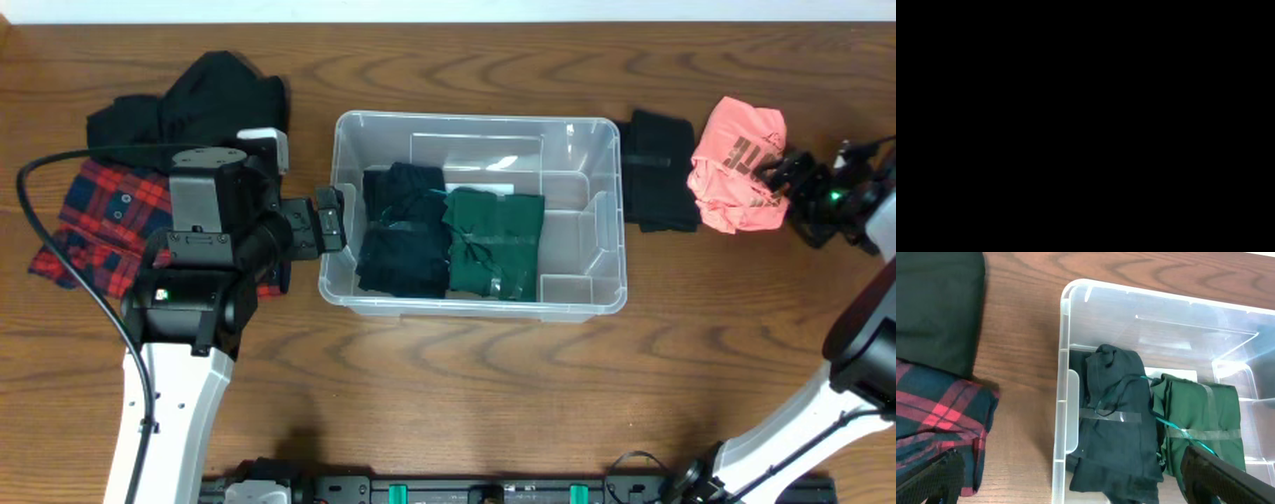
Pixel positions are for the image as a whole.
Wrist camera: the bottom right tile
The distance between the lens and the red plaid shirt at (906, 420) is 25.0 cm.
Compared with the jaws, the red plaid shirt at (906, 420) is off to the left.
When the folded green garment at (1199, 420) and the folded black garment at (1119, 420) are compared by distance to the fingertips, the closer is the folded black garment.
